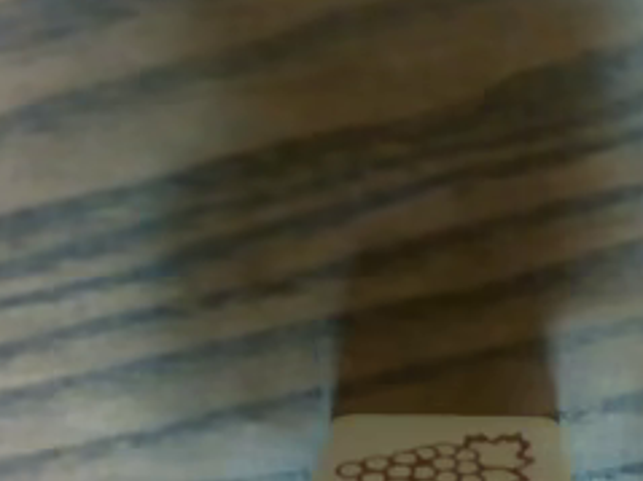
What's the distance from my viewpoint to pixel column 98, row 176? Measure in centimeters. 11.0cm
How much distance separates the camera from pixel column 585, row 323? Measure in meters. 0.105m
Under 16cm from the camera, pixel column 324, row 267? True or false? true
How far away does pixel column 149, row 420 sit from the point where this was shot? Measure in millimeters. 118mm
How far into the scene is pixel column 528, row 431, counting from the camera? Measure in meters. 0.106m
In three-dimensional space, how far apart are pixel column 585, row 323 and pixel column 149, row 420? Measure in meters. 0.057m
